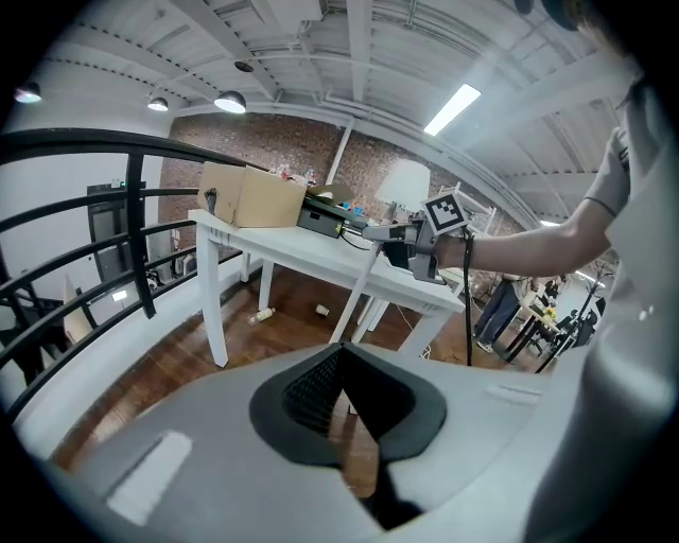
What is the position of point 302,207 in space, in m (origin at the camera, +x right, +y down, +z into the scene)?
(-0.138, -0.221, 0.570)

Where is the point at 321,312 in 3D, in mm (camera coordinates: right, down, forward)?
(-152, 387, 1311)

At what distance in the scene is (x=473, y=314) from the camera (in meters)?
2.58

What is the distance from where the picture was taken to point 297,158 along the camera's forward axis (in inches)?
115.05

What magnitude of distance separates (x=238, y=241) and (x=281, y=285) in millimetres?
1195

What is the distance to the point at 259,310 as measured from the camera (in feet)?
3.62

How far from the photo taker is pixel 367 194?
120.11 inches

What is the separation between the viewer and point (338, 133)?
2684 millimetres

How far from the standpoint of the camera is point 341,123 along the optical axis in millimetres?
2578

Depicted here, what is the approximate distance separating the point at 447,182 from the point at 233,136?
4.97 metres

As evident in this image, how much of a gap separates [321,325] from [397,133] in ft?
11.93

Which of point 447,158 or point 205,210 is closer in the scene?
point 205,210

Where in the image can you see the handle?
[354, 292]

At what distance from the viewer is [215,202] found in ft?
1.11

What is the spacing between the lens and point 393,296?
1.273 feet

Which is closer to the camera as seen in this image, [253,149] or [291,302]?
[291,302]

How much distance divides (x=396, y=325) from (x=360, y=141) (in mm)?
3300

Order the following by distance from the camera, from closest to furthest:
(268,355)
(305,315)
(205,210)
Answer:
(205,210), (268,355), (305,315)
